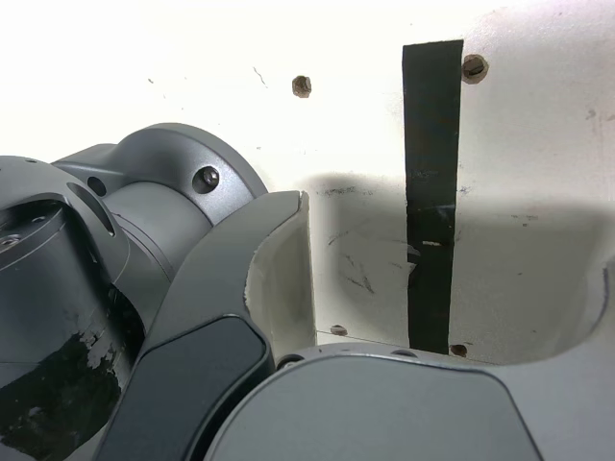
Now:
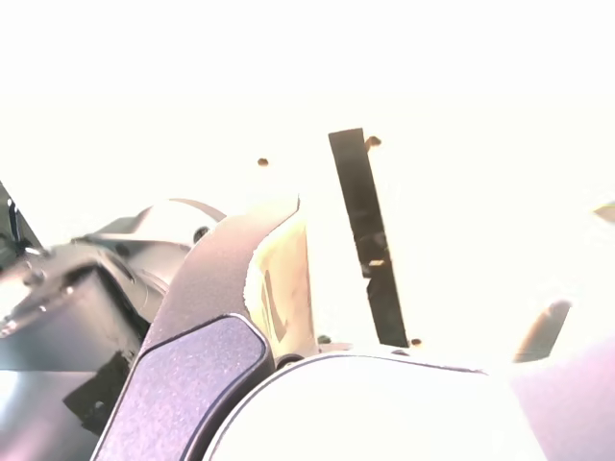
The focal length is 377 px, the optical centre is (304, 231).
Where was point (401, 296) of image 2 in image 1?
[454, 291]
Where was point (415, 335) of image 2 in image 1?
[460, 340]
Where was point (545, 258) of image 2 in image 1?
out of view
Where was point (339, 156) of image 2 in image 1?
[415, 84]
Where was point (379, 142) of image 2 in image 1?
[483, 68]
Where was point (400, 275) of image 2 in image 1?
[460, 263]
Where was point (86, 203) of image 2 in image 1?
[52, 119]
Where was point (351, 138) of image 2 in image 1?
[440, 55]
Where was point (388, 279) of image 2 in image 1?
[443, 266]
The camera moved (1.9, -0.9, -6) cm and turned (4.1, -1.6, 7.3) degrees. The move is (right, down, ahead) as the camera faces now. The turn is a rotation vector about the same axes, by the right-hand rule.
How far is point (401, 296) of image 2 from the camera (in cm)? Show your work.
Same point in image 1: (454, 291)
Lens distortion: small
Without the rotation = (454, 291) rotated by (-4.1, 1.6, -7.3) degrees = (477, 299)
Shift in x = 477 - 401 = 76 px
Pixels from centre = 477 - 304 = 173 px
Depth = (focal length * move right - pixels from centre * move ahead) / shift = (377 * 1.9 - 173 * (-6)) / 76 = (716.3 - (-1038)) / 76 = 1754.3 / 76 = 23.1 cm
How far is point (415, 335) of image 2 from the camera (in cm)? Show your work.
Same point in image 1: (460, 340)
Lens distortion: small
Without the rotation = (460, 340) rotated by (-4.1, 1.6, -7.3) degrees = (491, 349)
Shift in x = 491 - 415 = 76 px
Pixels from centre = 491 - 304 = 187 px
Depth = (focal length * move right - pixels from centre * move ahead) / shift = (377 * 1.9 - 187 * (-6)) / 76 = (716.3 - (-1122)) / 76 = 1838.3 / 76 = 24.2 cm
